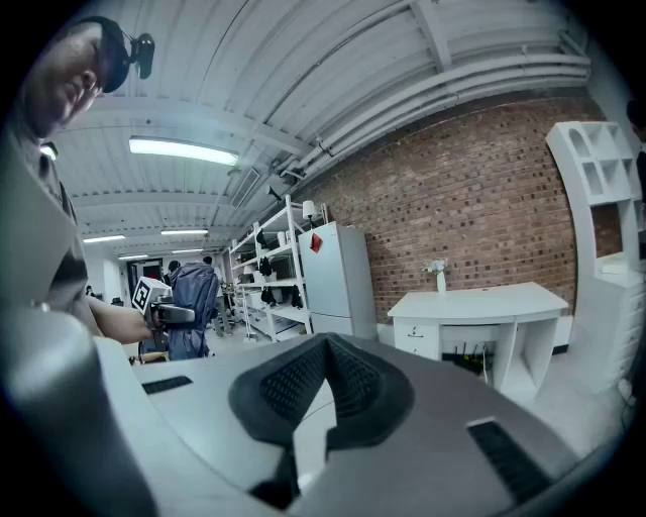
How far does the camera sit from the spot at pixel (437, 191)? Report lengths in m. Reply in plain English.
Roughly 1.19 m.
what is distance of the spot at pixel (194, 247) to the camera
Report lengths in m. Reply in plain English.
4.24 m or so.
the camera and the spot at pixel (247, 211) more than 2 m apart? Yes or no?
Yes
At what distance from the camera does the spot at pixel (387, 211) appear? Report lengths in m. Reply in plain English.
Depth: 1.56 m.
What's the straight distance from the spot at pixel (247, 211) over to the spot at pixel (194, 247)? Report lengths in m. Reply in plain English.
roughly 2.55 m
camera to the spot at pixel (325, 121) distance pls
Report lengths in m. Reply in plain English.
The camera is 1.54 m from the spot at pixel (325, 121).
